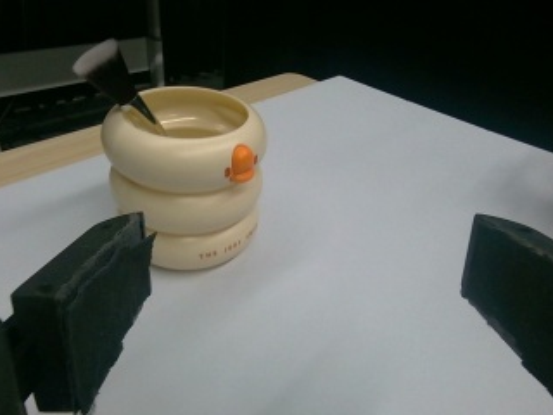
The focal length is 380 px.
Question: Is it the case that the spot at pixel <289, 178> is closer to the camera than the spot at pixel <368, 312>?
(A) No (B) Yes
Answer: A

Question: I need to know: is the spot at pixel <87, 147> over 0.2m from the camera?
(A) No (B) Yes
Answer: B

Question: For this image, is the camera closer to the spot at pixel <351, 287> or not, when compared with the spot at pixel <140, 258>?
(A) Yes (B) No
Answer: B

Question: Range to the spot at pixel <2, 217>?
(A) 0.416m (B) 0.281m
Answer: B

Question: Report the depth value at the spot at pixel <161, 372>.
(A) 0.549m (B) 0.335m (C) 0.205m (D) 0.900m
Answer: C

